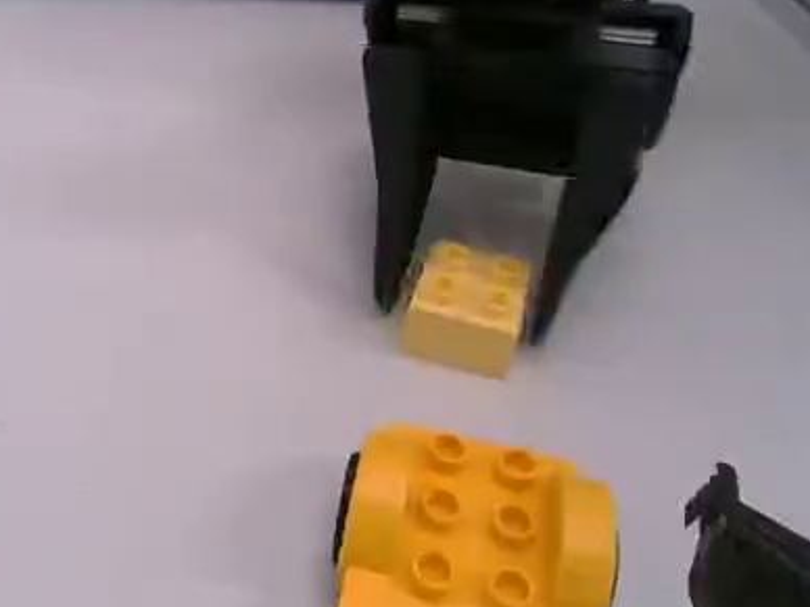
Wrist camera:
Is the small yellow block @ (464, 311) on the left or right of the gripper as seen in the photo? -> Right
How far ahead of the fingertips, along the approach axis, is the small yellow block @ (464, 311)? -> About 5.3 inches
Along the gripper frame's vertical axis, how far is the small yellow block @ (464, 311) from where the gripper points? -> 1.8 inches down
